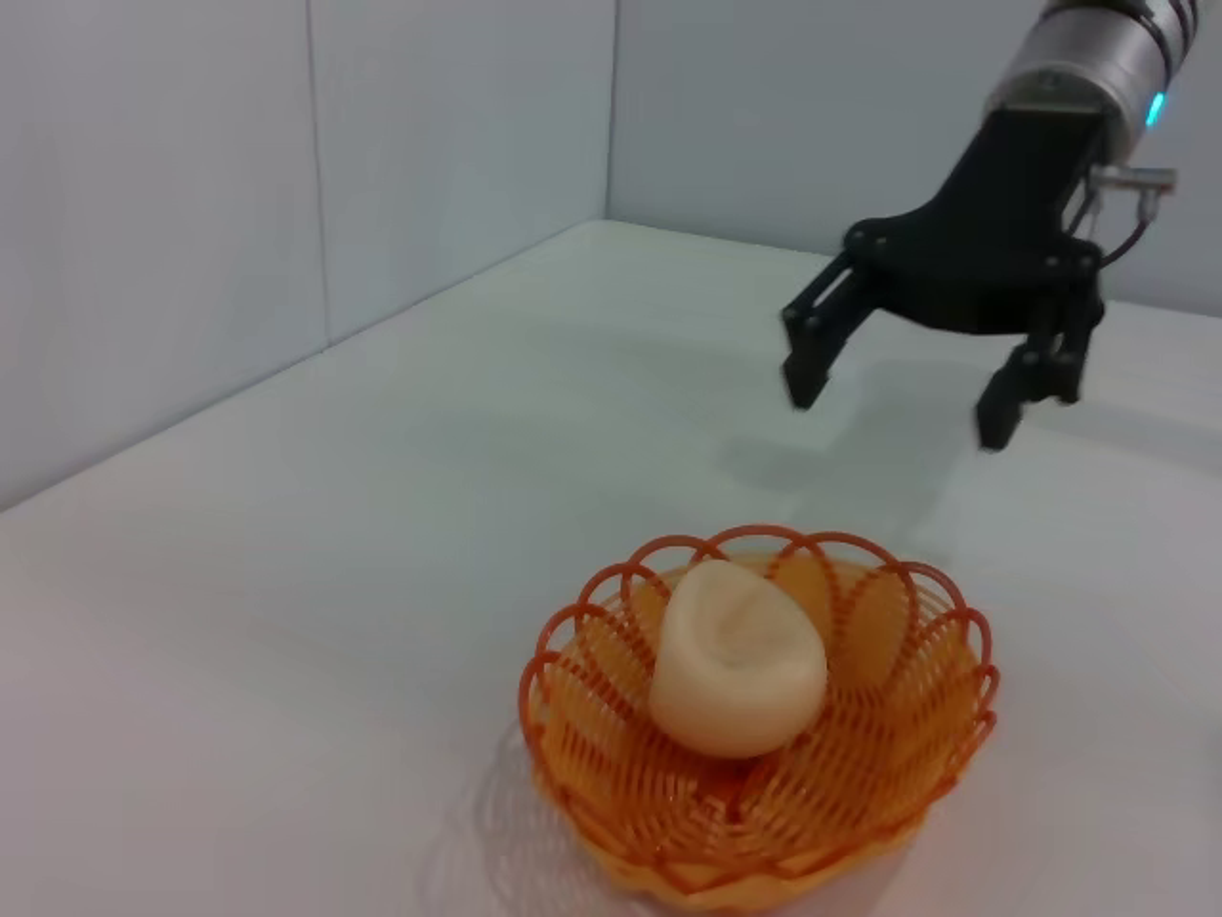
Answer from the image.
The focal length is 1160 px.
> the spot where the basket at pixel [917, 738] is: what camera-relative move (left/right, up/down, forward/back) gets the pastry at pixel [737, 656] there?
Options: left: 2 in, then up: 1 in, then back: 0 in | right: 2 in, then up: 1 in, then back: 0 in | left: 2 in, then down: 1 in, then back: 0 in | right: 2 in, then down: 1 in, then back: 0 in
right: 2 in, then down: 1 in, then back: 0 in
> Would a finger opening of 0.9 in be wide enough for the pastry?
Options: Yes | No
No
